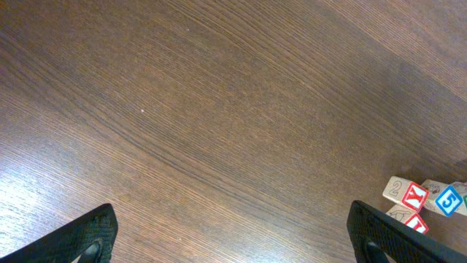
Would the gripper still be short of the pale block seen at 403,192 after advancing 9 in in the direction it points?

No.

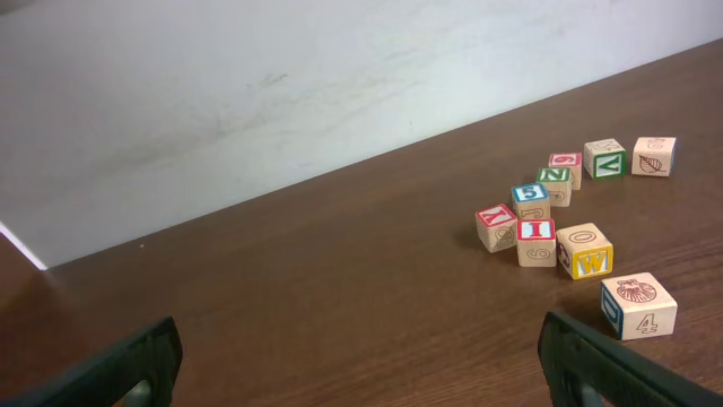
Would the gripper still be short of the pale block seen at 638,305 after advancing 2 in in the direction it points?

Yes.

